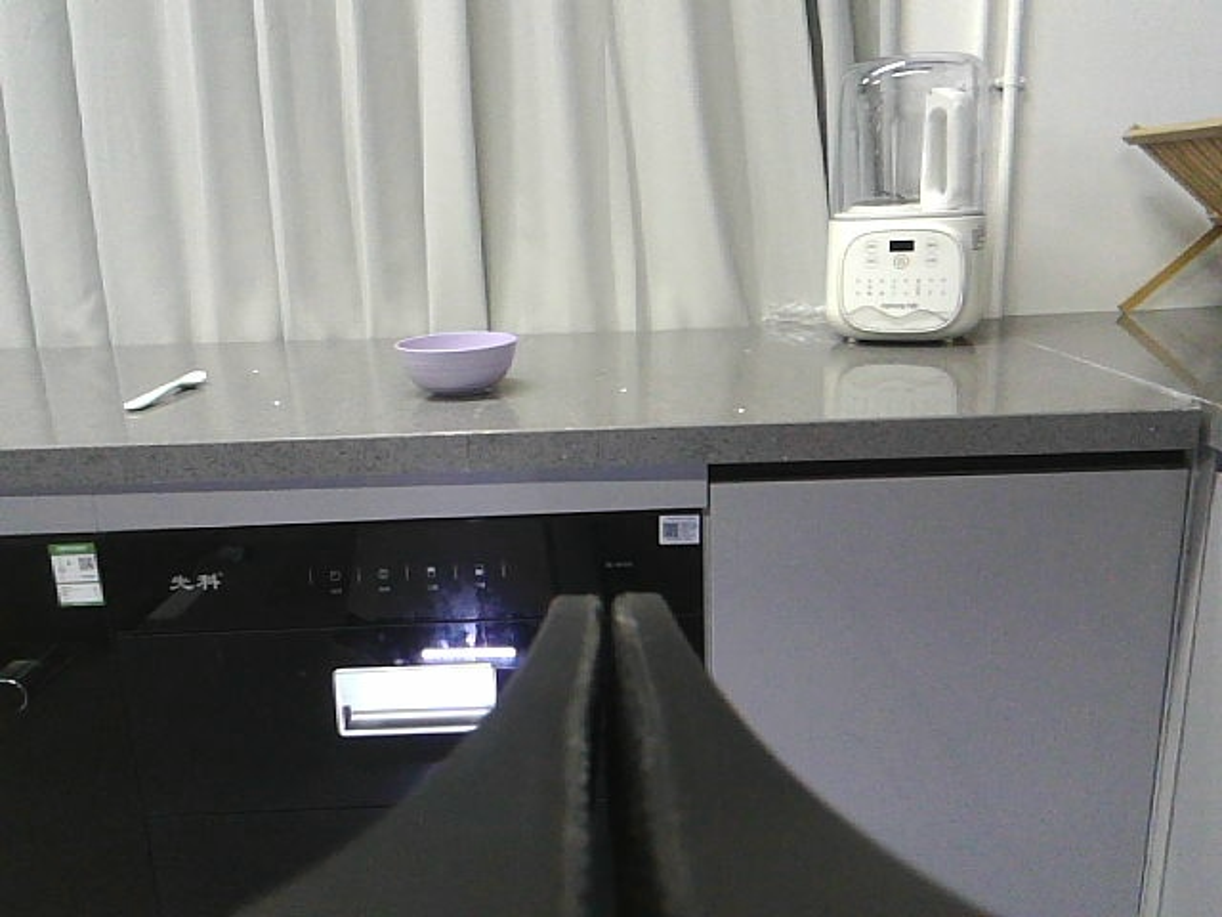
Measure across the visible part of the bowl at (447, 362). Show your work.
Actual size ≈ 11.1 cm
Opposite edges: (405, 362), (510, 362)
Size in the image = 510 − 405 = 105 px
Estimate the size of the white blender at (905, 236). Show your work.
Actual size ≈ 37.2 cm
Opposite edges: (905, 56), (905, 339)
Size in the image = 339 − 56 = 283 px
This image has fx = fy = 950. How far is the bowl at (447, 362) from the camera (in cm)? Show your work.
Distance = focal length × actual size / size in the image = 950 × 11.1 / 105 = 100.4 cm
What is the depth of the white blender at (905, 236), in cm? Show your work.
Distance = focal length × actual size / size in the image = 950 × 37.2 / 283 = 124.9 cm
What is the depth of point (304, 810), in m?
1.005
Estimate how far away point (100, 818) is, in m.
1.003
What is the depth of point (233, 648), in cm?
95.9
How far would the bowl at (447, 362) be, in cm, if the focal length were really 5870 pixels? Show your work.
Distance = focal length × actual size / size in the image = 5870 × 11.1 / 105 = 620.5 cm
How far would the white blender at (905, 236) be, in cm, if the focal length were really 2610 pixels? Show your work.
Distance = focal length × actual size / size in the image = 2610 × 37.2 / 283 = 343.1 cm
